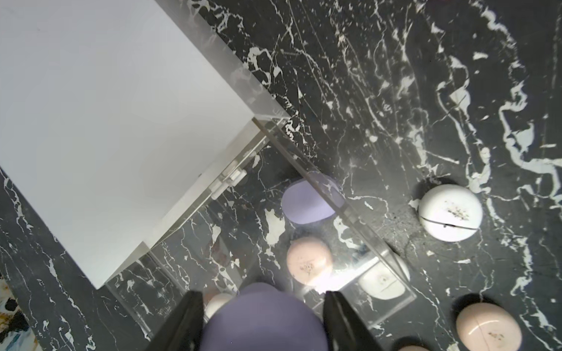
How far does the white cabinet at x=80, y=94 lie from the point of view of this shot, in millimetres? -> ~136 mm.
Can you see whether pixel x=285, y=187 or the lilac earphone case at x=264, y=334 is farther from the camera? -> Pixel x=285, y=187.
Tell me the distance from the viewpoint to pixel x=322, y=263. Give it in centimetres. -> ~26.5 cm.
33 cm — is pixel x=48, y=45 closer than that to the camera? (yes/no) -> Yes.
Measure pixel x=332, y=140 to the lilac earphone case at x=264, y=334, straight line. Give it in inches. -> ~8.2 in.
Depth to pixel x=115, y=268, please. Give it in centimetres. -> ~15.4 cm.
